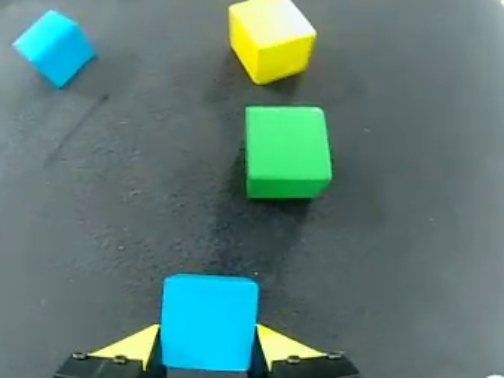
With the blue cube at (210,311) as the reference, the green cube at (286,137) lies to the right in the picture.
Vertical direction in the photo, the yellow cube at (272,36) to the blue cube at (210,311): down.
The way the green cube at (286,137) must go, vertically in the frame, to land at the yellow cube at (272,36) is up.
